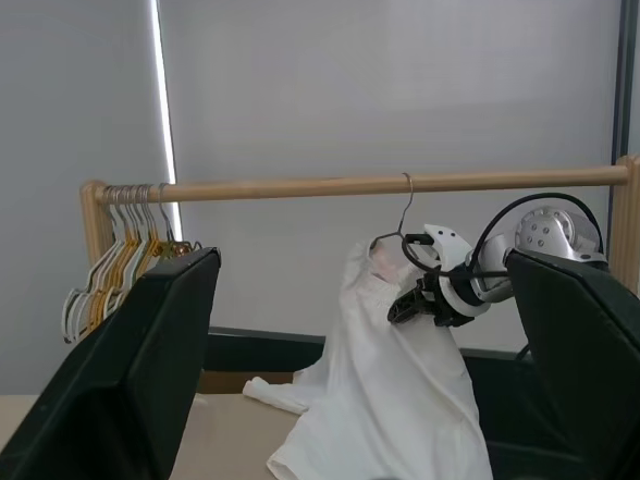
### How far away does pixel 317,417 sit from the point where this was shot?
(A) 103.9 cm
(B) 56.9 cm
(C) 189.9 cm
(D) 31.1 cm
(B)

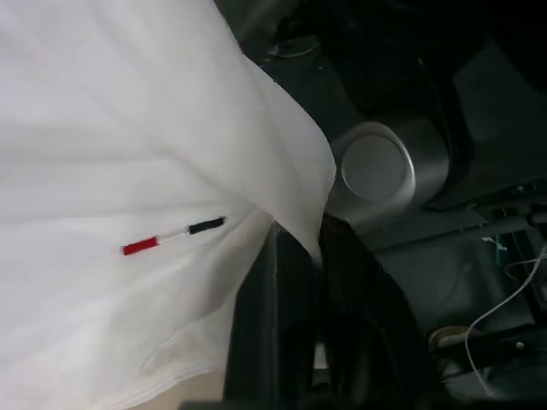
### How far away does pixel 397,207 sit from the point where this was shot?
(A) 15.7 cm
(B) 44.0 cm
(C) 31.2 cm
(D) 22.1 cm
(C)

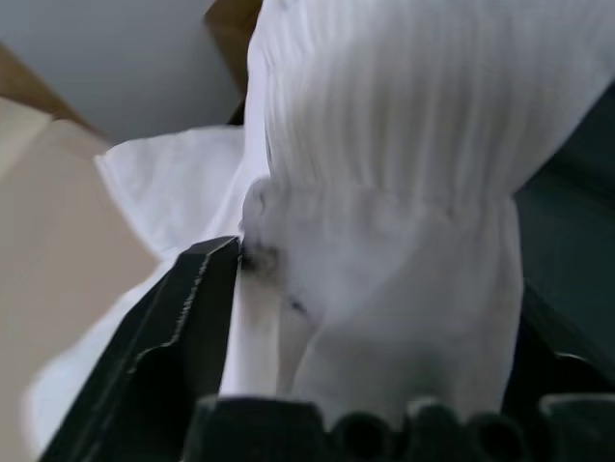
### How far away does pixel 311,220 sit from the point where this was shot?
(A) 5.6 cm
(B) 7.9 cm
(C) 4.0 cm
(B)

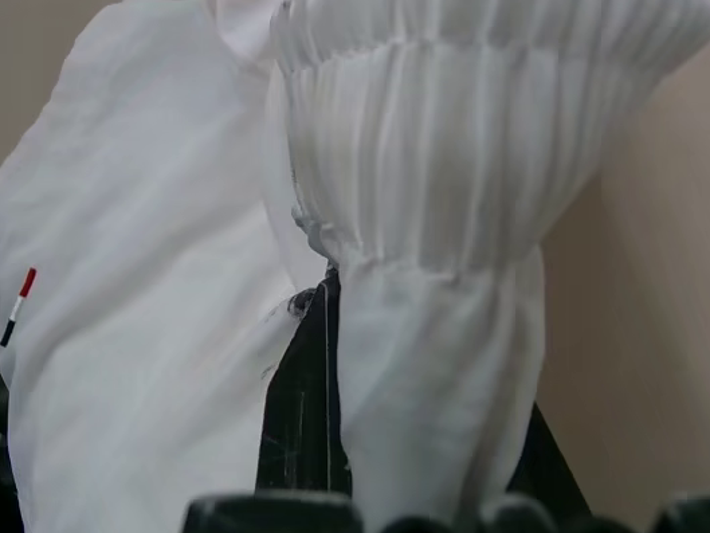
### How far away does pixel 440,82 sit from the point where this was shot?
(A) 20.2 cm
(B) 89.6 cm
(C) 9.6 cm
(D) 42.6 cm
(C)

